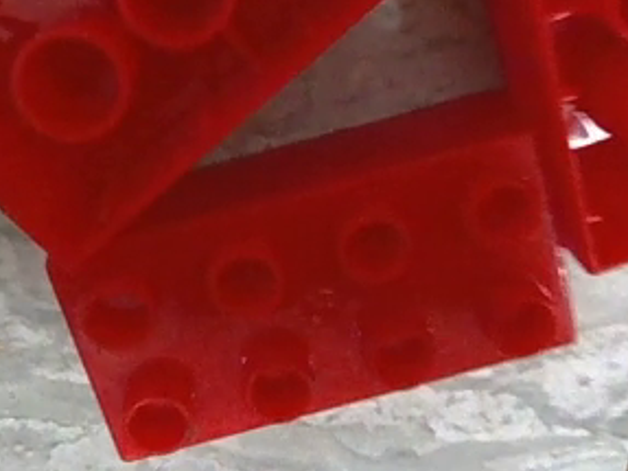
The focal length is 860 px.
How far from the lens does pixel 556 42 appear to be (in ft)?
0.362

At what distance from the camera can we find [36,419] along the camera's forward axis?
13.5 cm

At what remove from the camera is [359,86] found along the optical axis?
0.119m

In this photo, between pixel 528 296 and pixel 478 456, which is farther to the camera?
pixel 478 456

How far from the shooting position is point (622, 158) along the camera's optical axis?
0.363ft

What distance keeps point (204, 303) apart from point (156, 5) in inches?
1.50

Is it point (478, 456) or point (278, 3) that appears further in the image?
point (478, 456)

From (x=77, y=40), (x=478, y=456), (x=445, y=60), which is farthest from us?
(x=478, y=456)

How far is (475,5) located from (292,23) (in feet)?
0.108

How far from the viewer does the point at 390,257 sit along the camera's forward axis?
0.107m

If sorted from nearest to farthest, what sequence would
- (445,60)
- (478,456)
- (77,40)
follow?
(77,40), (445,60), (478,456)

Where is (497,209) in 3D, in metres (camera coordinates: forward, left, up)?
(0.109, -0.023, 0.003)

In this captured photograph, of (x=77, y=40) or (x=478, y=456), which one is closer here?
(x=77, y=40)

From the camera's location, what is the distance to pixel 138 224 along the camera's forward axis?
105 mm

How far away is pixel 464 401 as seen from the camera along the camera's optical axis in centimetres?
14.3

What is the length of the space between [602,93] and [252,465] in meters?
0.080

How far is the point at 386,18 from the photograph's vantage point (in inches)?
4.55

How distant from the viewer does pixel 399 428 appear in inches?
5.65

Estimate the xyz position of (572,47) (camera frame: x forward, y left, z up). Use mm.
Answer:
(109, -33, 24)

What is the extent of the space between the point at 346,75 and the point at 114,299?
43mm

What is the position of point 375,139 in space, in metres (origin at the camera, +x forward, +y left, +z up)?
(0.114, -0.008, 0.013)
